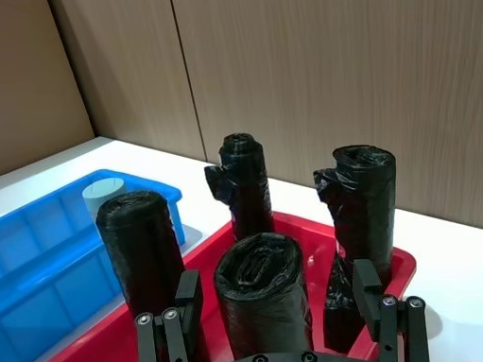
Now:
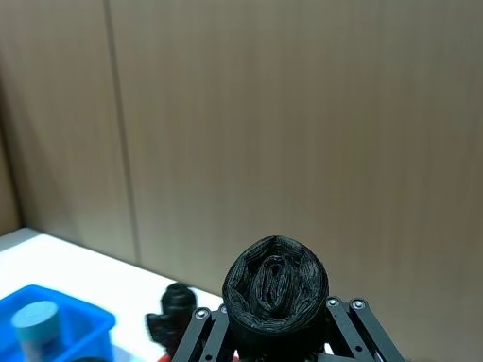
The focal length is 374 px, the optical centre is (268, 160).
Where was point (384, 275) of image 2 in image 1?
out of view
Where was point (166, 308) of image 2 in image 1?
[227, 157]
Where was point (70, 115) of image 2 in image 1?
[121, 5]
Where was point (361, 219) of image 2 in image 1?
[460, 61]
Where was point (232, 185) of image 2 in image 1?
[297, 48]
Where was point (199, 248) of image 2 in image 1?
[266, 130]
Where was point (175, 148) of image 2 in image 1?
[230, 17]
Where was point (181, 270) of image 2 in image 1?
hidden
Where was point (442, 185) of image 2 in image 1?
out of view
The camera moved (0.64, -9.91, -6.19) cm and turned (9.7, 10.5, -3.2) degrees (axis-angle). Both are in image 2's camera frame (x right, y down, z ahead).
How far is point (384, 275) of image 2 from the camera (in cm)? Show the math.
Same point in image 1: out of view, so can't triangulate
Depth by eye ≈ 47.6 cm
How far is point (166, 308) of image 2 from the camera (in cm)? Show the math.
Same point in image 1: (227, 157)
Lens distortion: small
Corrected for the turn = (227, 157) rotated by (-9.7, -10.5, 3.2) degrees = (153, 218)
Shift in y = 218 - 308 = -90 px
Pixels from centre = 218 - 160 = 58 px
Depth = (focal length * move down - pixels from centre * move ahead) / shift = (374 * (-9.91) - 58 * (-6.19)) / (-90) = (-3706.34 - (-359.02)) / (-90) = -3347.32 / (-90) = 37.2 cm
